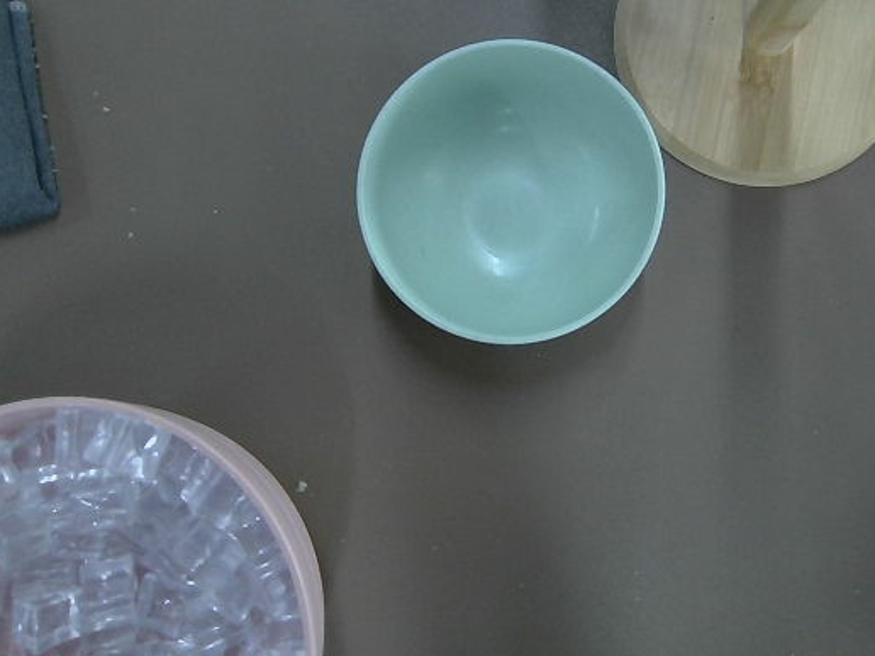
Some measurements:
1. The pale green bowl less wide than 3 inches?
Nope.
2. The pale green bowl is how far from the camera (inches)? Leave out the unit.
15.4
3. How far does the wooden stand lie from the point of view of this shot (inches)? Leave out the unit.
14.5
